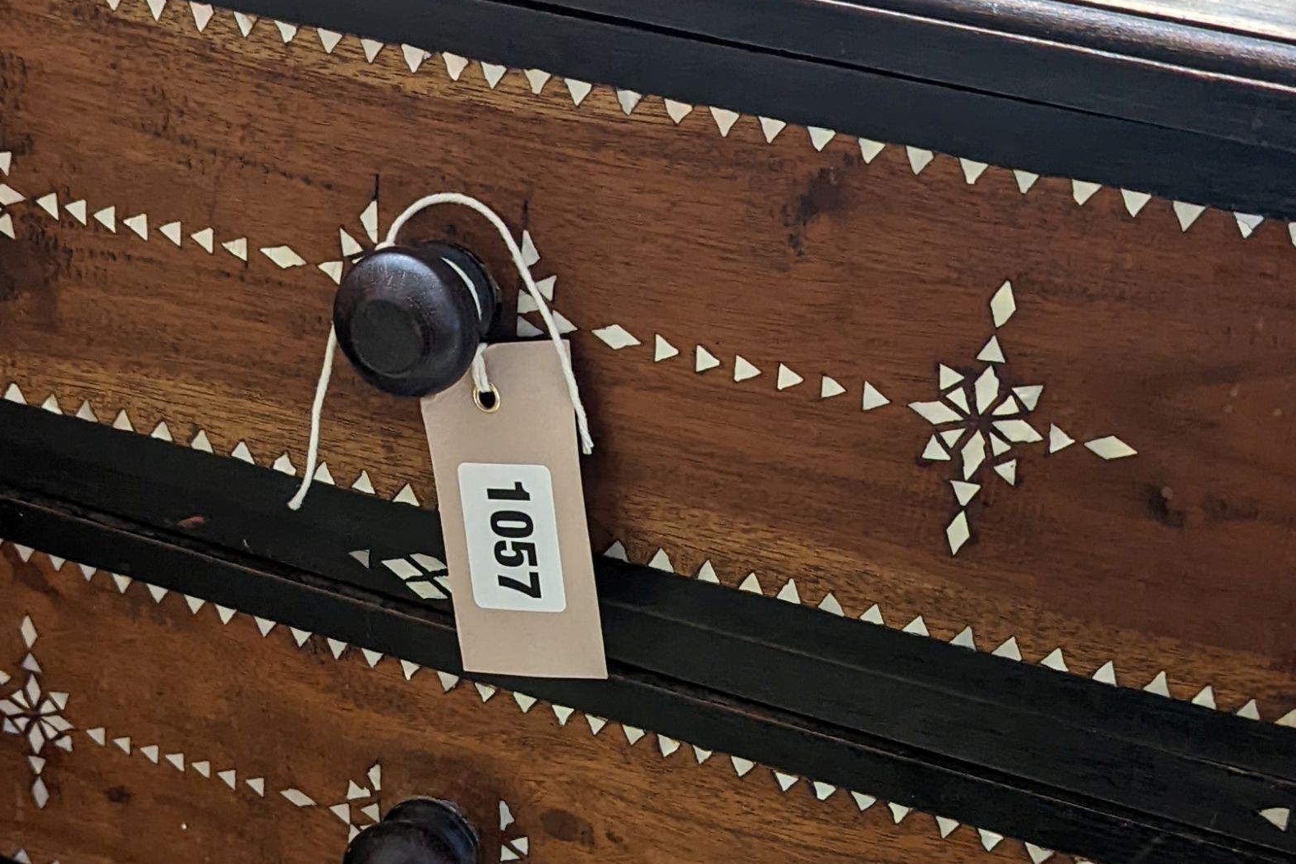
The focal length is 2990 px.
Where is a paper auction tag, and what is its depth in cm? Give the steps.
Location: (515, 519)
Edge pixels: (495, 345), (535, 679)
Size in the image = sqrt((535 - 495)**2 + (679 - 345)**2) = 336 px
True size ~ 7.0 cm
Depth = focal length * true size / size in the image = 2990 * 7.0 / 336 = 62.3 cm
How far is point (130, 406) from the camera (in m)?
0.660
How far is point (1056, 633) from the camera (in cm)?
59.6
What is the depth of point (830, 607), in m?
0.612
